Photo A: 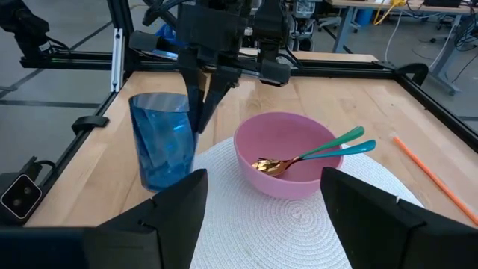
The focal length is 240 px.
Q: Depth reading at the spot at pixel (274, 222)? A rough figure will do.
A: 32 cm.
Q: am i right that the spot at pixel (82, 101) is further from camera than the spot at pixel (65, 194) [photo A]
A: Yes.
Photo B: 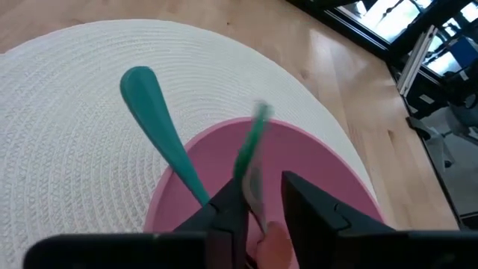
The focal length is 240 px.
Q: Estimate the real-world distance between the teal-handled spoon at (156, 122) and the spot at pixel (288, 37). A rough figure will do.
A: 36 cm.
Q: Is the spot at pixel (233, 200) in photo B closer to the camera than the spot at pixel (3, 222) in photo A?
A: Yes.
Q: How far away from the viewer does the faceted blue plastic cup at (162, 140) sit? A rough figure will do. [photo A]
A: 27 cm.
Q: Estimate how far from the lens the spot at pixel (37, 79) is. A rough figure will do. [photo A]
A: 224 cm.
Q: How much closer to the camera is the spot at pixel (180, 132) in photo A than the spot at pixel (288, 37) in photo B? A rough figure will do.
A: 13 cm.
